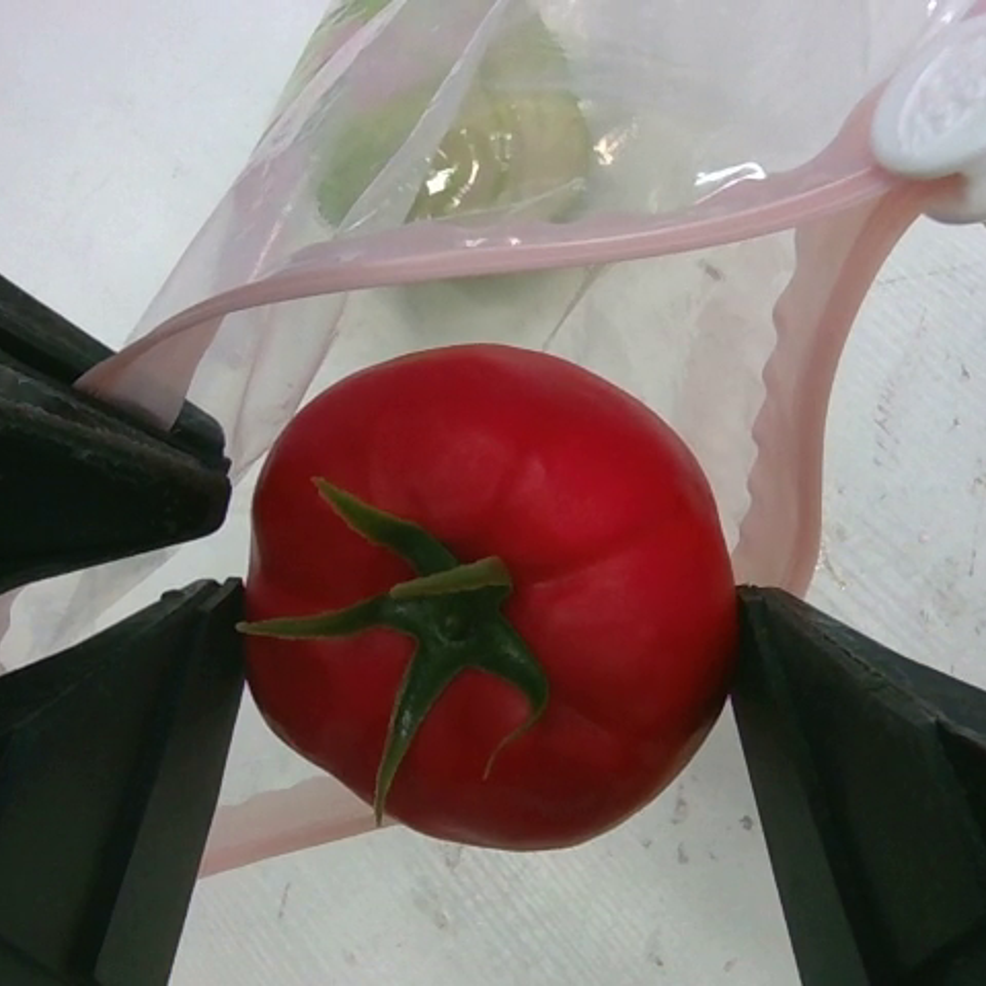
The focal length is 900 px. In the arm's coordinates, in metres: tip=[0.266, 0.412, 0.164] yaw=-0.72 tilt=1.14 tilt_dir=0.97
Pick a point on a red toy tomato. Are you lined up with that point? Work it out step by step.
Red toy tomato: pixel (487, 524)
Going straight down, the gripper lands at: (484, 600)
Offset right in the picture ≈ 0.011 m
Offset up in the picture ≈ 0.004 m
Picture right, in the arm's axes = (cos(yaw), sin(yaw)) = (cos(-0.72), sin(-0.72)) = (0.752, -0.659)
Picture up, in the arm's axes = (-sin(yaw), cos(yaw)) = (0.659, 0.752)
Move = offset right × picture right + offset up × picture up = 0.011 × (0.752, -0.659) + 0.004 × (0.659, 0.752) = (0.011, -0.004) m
New position = tip + move = (0.266, 0.412) + (0.011, -0.004) = (0.277, 0.408) m
Length of the move = √(0.011² + (-0.004)²) = 0.012 m
Lined up (within 0.02 m)? 0.012 < 0.02, so yes
